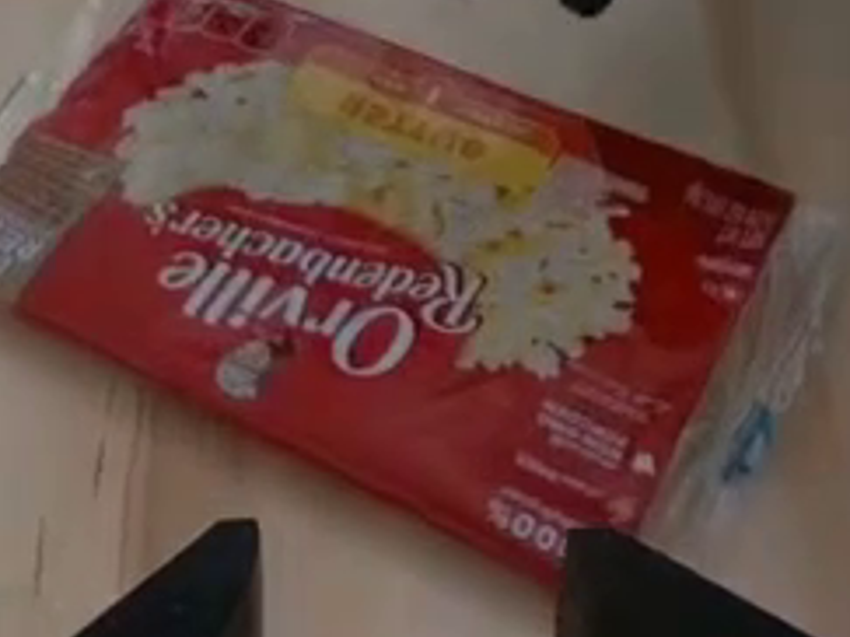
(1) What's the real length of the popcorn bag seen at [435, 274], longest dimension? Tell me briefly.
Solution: Around 19.1 cm long.
